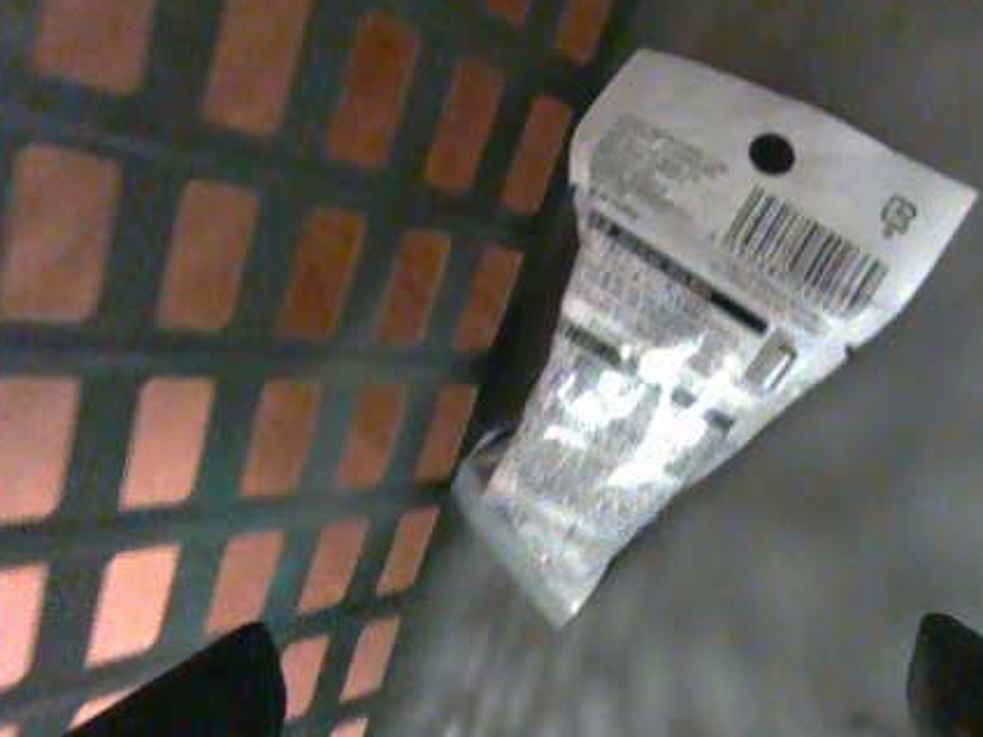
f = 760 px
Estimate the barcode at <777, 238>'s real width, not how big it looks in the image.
Just about 1.2 cm.

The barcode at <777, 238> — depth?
Estimated at 14.6 cm.

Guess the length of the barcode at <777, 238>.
Best guess, 3.0 cm.

